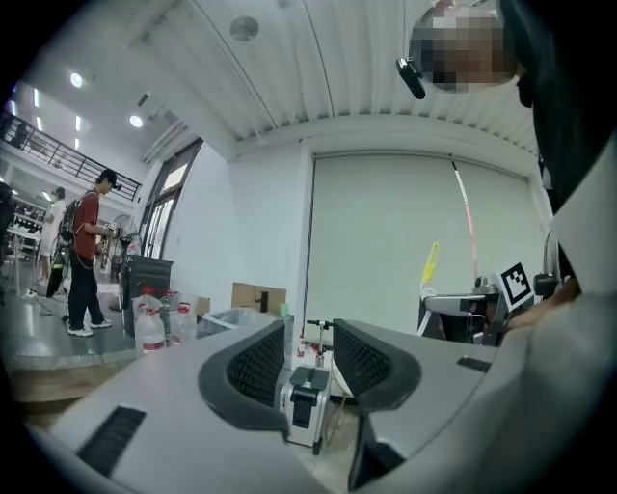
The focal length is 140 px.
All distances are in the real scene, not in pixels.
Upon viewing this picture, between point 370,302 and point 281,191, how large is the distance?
4.537 ft

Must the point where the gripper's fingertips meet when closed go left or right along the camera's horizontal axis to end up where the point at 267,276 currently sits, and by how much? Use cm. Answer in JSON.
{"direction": "left", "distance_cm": 38.5}

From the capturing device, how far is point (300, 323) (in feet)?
4.105

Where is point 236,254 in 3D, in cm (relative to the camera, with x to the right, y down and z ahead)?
(-75.6, 7.5, 143.3)

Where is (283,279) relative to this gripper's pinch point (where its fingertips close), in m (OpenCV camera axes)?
(-0.225, 0.229, 1.133)

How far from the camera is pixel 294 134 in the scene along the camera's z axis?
1468 millimetres

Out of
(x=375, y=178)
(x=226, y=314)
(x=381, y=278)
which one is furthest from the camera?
(x=375, y=178)

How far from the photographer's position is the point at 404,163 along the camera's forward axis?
133.8 centimetres

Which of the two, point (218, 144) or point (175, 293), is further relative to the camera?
point (218, 144)

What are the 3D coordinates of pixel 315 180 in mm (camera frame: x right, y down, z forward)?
(79, -757, 1573)

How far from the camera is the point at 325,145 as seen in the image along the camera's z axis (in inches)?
59.17

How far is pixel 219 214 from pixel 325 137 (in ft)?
5.157

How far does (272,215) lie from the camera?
4.614 ft

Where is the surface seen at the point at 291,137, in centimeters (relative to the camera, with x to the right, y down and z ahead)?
(-20.6, -132.1, 150.1)

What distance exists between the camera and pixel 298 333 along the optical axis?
1.197 m

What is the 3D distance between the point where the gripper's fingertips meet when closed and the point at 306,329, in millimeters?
1409

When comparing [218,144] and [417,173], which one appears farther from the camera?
[218,144]

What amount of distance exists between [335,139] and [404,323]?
203.4 centimetres

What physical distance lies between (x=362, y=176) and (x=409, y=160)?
0.623 m

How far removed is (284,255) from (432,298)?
1170mm

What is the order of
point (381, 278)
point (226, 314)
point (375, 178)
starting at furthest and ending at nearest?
point (375, 178) → point (381, 278) → point (226, 314)

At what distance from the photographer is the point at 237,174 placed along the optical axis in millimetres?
1691

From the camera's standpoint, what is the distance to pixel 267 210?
143.4 centimetres

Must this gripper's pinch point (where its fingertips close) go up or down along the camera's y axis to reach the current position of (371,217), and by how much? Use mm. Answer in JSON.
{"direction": "up", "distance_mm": 342}

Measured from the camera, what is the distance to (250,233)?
143.4 centimetres

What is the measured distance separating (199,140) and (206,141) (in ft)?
10.028

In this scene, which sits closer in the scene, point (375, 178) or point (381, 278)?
point (381, 278)
